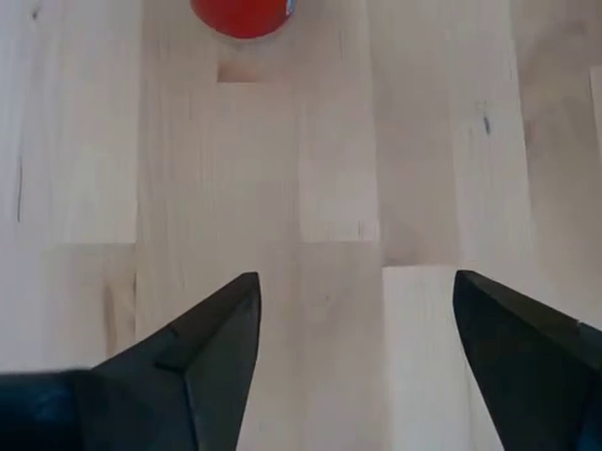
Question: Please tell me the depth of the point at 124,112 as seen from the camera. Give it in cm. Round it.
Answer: 24

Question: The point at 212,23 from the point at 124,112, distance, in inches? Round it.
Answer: 3

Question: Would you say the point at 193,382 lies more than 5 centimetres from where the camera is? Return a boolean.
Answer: true

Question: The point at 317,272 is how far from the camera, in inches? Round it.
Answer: 9

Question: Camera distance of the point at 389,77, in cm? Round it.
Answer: 25

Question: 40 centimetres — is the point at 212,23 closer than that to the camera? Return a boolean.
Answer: true

